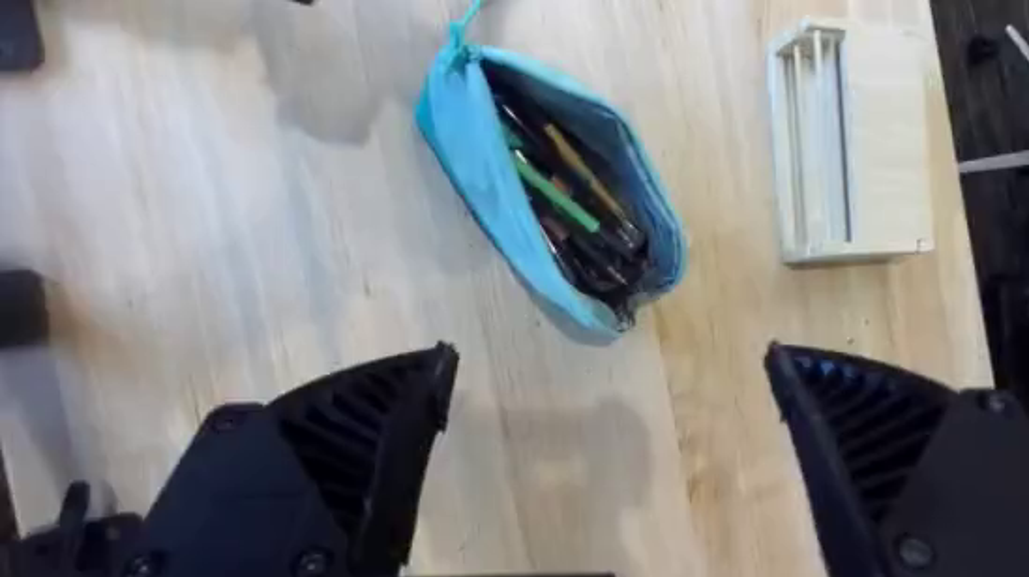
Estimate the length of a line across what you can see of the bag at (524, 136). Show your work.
Real size ≈ 22.3 cm
Edge pixels: (450, 39), (650, 300)
Size in pixels = √((650 - 450)² + (300 - 39)²) = 329 px
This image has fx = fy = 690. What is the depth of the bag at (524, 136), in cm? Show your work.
Depth = focal length · real size / size in pixels = 690 · 22.3 / 329 = 46.8 cm
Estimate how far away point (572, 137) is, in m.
0.496
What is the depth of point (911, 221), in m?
0.545
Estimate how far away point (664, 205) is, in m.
0.458
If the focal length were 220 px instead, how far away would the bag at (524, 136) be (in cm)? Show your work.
Depth = focal length · real size / size in pixels = 220 · 22.3 / 329 = 14.9 cm
